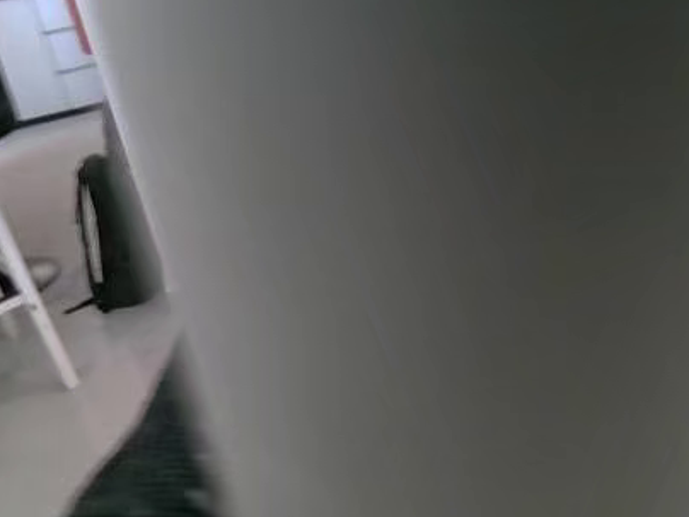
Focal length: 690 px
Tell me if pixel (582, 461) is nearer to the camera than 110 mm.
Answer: yes
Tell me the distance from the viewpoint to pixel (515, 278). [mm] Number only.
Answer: 97
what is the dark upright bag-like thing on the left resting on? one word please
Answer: floor
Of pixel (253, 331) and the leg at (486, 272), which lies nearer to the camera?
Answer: leg at (486, 272)
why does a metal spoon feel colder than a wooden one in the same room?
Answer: metal conducts heat away from your hand faster than wood does.
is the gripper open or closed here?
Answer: you can't tell, since no gripper fingers can be clearly made out in the photo.
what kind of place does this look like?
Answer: it looks like an indoor room with a pale, smooth floor.
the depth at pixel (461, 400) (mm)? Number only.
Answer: 107
